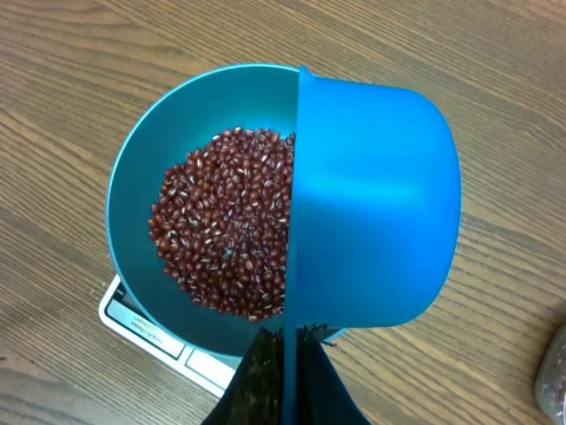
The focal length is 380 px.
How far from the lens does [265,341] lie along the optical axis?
3.23 inches

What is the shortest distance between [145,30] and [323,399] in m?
0.361

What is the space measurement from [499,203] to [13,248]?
15.83 inches

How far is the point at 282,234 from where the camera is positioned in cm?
26.2

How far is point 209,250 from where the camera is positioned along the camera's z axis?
25.8cm

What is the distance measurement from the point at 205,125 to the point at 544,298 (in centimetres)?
29.8

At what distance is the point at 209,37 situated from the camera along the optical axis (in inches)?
13.29

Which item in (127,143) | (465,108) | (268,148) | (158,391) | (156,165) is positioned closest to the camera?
(127,143)

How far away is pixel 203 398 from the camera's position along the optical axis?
0.298 m

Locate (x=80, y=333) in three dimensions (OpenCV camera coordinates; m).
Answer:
(-0.159, 0.095, 0.305)

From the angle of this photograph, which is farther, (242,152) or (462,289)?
(462,289)

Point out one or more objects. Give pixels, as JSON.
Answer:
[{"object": "small blue scoop", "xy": [375, 202]}]

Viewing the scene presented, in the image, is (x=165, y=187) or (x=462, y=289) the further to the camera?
(x=462, y=289)

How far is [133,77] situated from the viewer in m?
0.333

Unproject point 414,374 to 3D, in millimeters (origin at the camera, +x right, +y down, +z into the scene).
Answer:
(104, 128, 297)

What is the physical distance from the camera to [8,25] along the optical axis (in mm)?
342

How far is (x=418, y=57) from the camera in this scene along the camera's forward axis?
0.332m

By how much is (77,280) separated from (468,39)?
393 mm
